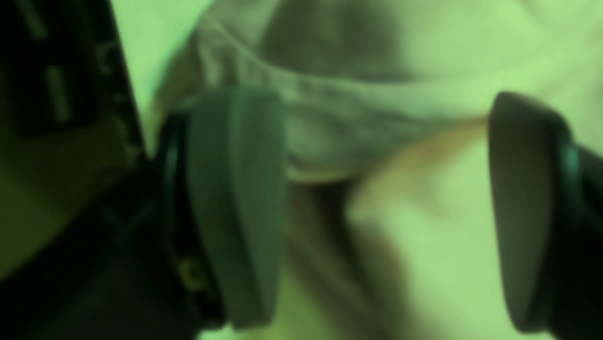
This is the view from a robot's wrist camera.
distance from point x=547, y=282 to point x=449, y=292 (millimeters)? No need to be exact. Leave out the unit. 87
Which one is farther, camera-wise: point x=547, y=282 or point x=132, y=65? point x=132, y=65
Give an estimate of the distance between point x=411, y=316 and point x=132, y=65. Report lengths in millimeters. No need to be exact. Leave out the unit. 117
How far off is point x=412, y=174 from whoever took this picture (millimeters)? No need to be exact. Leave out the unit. 170
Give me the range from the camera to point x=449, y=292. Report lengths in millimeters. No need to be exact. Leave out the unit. 165
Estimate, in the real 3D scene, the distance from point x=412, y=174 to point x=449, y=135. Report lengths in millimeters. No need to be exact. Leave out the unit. 16
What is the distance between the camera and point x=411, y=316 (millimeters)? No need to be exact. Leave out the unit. 165
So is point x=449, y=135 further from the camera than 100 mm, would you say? Yes.
